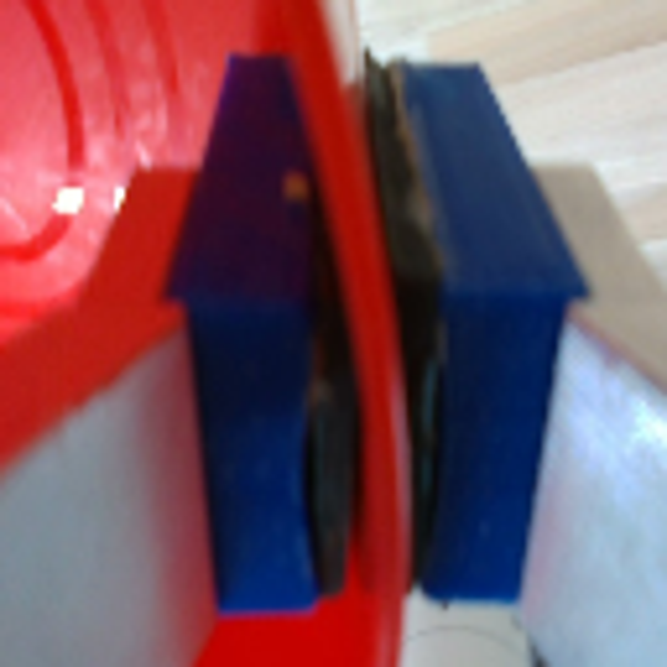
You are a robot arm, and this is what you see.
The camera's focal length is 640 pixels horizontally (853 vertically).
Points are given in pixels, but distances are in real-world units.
distance point (x=528, y=49) to point (x=586, y=143) ... 55 millimetres
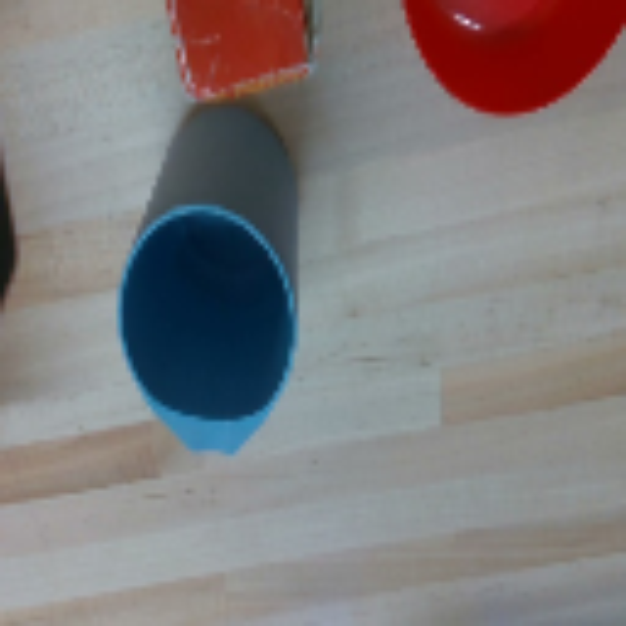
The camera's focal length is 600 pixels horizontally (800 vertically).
distance point (x=364, y=486) to point (x=599, y=403) ... 157 millimetres
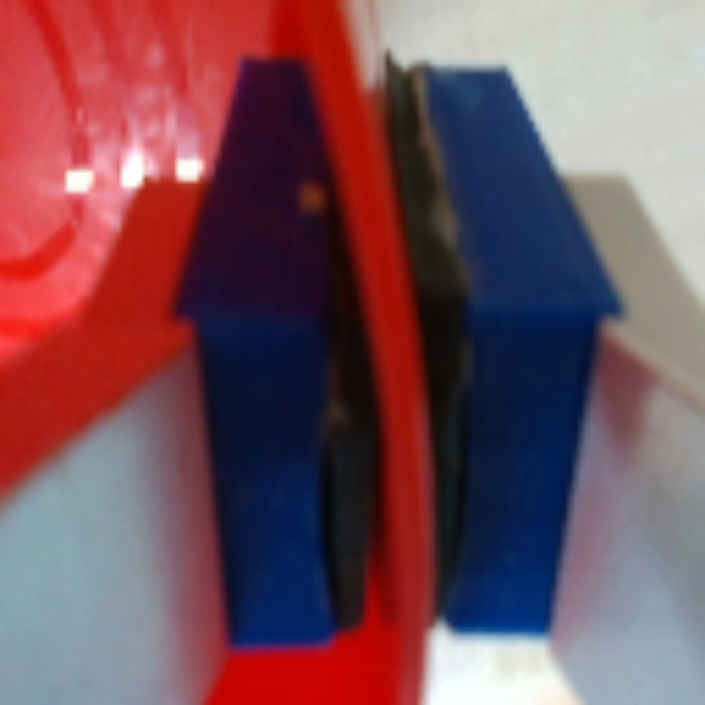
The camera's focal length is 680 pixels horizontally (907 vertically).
distance point (x=658, y=129) to point (x=658, y=35) ... 19 millimetres
